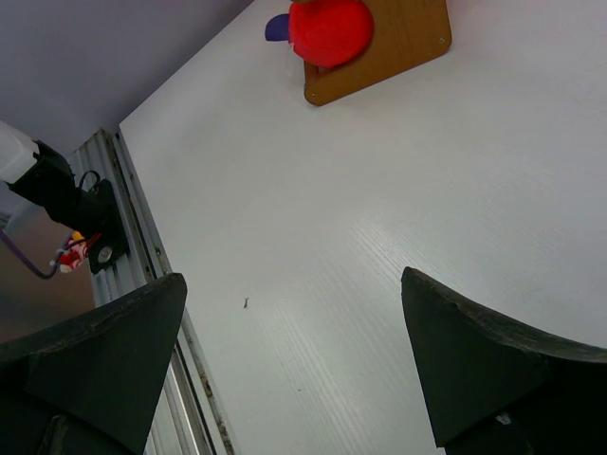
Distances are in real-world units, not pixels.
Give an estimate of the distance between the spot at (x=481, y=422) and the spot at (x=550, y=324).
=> 9.7in
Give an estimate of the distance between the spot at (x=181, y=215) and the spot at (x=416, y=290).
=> 18.4in
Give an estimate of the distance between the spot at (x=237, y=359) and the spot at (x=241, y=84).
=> 17.7in
